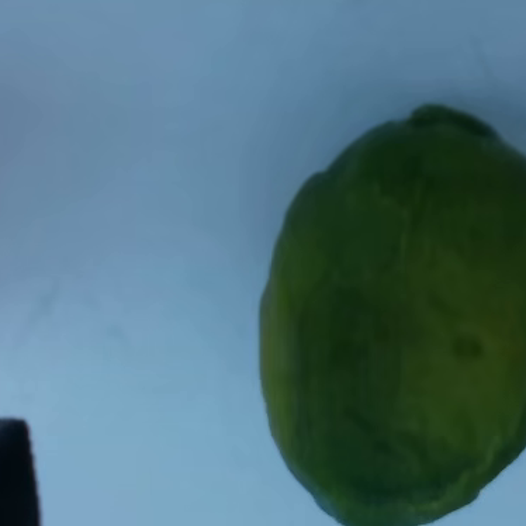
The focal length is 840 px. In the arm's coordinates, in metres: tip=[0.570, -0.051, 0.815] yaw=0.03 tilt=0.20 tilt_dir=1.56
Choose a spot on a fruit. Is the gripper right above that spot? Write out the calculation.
Fruit: pixel (418, 304)
Spot straight below the gripper: (342, 411)
Offset right in the picture ≈ 0.013 m
Offset up in the picture ≈ 0.017 m
Picture right, in the arm's axes = (cos(yaw), sin(yaw)) = (cos(0.03), sin(0.03)) = (1.000, 0.030)
Picture up, in the arm's axes = (-sin(yaw), cos(yaw)) = (-0.030, 1.000)
Move = offset right × picture right + offset up × picture up = 0.013 × (1.000, 0.030) + 0.017 × (-0.030, 1.000) = (0.012, 0.017) m
Target = tip + move = (0.570, -0.051) + (0.012, 0.017) = (0.582, -0.034) m
Distance to move = √(0.012² + 0.017²) = 0.021 m
Lined up (within 0.02 m)? 0.021 ≥ 0.02, so no
